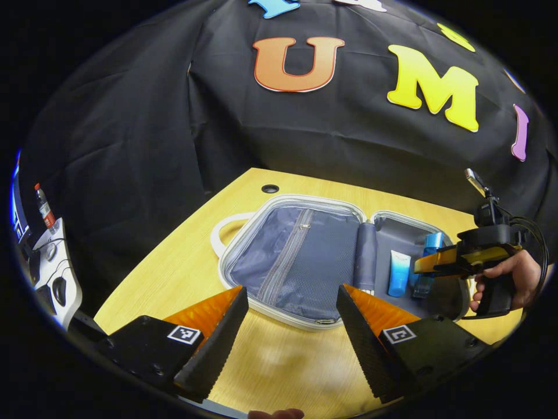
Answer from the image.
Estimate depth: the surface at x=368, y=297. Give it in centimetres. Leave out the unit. 10.9
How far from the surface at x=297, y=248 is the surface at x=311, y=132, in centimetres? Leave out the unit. 42.4
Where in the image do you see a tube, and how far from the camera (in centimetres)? x=399, y=273, 25.9 centimeters
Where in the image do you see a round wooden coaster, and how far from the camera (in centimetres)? Not in frame
